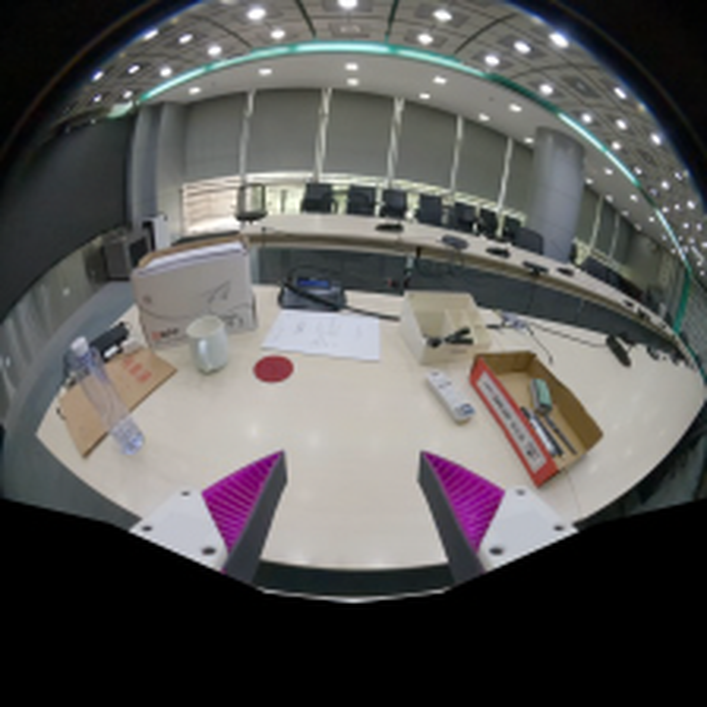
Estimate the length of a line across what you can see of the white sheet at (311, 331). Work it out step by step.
Actual span ≈ 30.1 cm
Edge pixels: (271, 327), (381, 340)
Span in the image = √((381 − 271)² + (340 − 327)²) = 111 px
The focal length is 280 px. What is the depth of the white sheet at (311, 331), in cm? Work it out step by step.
Distance = focal length × actual span ÷ span in the image = 280 × 30.1 ÷ 111 = 75.9 cm
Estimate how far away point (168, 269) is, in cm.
50.5
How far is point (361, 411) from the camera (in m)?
0.53
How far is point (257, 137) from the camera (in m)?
3.57
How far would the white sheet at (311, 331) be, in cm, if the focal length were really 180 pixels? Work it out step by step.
Distance = focal length × actual span ÷ span in the image = 180 × 30.1 ÷ 111 = 48.8 cm
